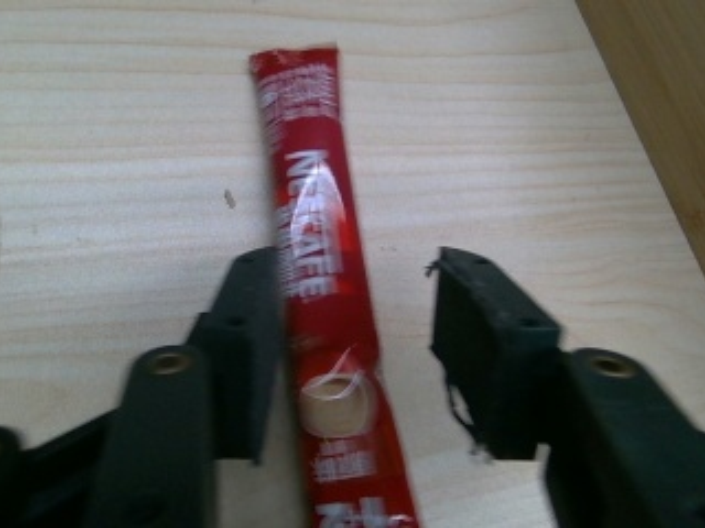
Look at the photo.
the table at 71,166 camera distance: 5 inches
distance from camera to the red coffee stick sachet at 322,273: 4 inches
the surface at 278,491 distance from viewpoint: 4 inches
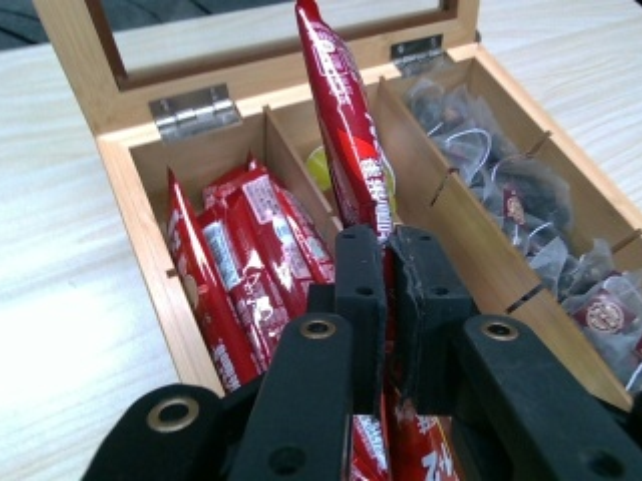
the surface at 470,127 camera distance: 10 inches
distance from camera to the surface at 640,101: 15 inches
the wooden box at 151,271 distance from viewpoint: 7 inches
